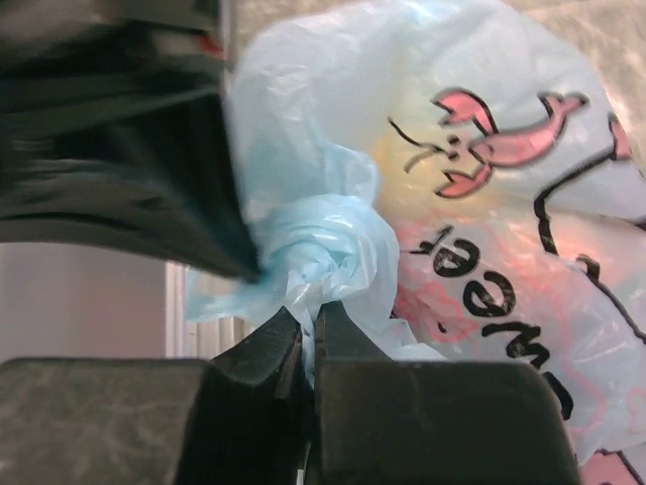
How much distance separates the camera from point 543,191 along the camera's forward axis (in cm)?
19.9

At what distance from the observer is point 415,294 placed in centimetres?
22.6

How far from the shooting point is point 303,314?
0.354 ft

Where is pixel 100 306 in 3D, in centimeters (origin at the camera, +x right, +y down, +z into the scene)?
(-27.1, 7.8, 46.3)

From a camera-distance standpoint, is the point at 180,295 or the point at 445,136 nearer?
the point at 445,136

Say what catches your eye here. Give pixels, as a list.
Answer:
- bag [565,61]

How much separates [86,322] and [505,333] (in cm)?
47.0

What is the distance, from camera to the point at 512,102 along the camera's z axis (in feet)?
0.638

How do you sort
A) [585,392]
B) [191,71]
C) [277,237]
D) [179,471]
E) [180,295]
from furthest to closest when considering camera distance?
[180,295] > [585,392] > [277,237] > [191,71] > [179,471]

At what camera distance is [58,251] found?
522 millimetres

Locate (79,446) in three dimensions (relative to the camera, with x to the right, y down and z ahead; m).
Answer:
(-0.019, 0.016, 0.030)

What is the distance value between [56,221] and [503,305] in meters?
0.192

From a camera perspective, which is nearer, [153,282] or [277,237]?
[277,237]

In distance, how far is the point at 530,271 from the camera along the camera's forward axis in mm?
200

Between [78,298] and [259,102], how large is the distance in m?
0.443

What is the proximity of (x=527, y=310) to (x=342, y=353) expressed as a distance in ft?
0.497

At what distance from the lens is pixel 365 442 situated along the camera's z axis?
0.098 ft

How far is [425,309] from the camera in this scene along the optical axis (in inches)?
8.78
